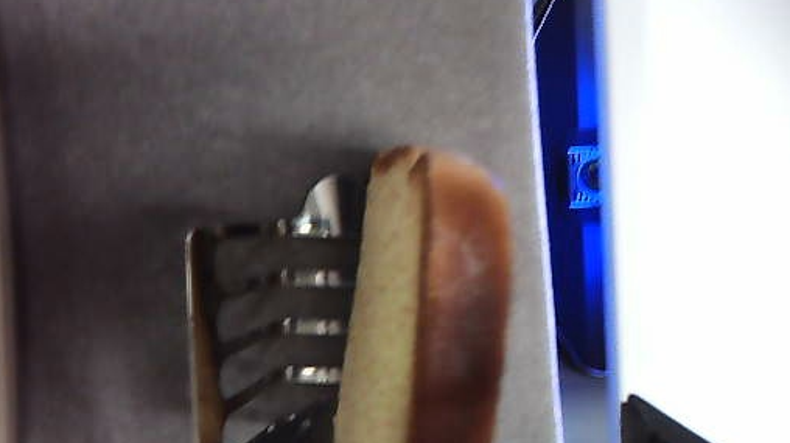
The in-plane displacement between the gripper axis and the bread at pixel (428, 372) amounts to 0.010 meters left and 0.005 meters up.
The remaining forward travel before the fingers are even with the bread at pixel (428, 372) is 0.010 meters.
